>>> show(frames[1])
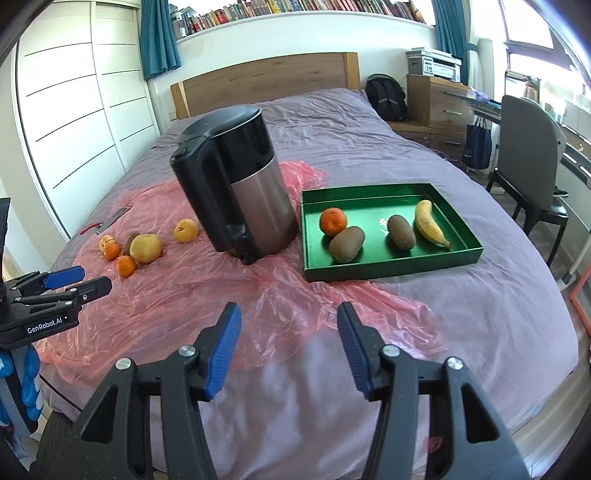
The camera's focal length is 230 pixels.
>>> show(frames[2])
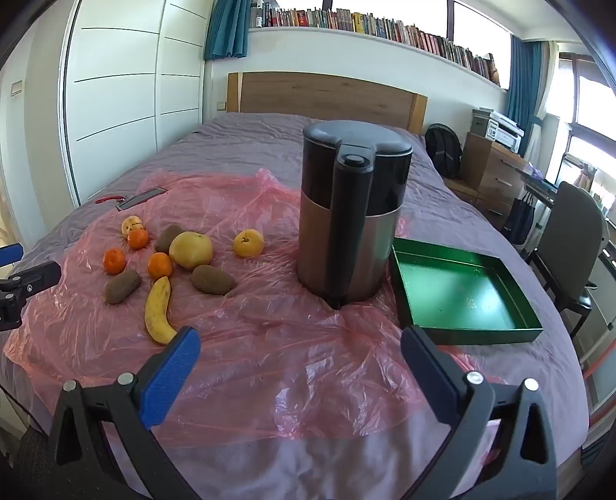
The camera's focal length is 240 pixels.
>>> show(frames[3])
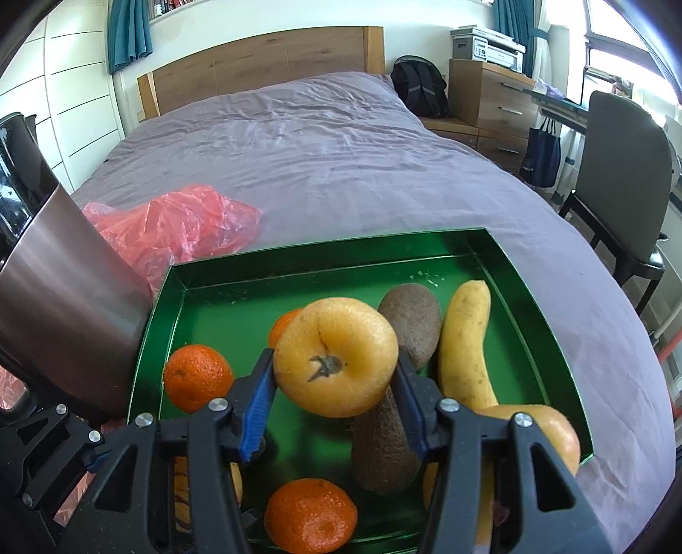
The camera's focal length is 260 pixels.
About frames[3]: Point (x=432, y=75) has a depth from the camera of 1084 mm.
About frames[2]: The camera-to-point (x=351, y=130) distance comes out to 234 mm.
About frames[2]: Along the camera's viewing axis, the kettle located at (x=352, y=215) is 184 mm out.
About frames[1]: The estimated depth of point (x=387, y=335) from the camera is 223 mm.
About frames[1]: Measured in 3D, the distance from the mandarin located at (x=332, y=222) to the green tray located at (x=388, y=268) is 119 mm.
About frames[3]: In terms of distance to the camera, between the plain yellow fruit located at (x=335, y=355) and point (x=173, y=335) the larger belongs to point (x=173, y=335).
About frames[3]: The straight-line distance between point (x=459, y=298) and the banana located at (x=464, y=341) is 36 mm.
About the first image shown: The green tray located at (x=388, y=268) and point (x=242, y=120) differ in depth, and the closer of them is point (x=242, y=120).
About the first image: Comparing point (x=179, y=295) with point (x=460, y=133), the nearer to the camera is point (x=179, y=295).
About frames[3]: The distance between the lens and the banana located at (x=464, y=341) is 145 mm.
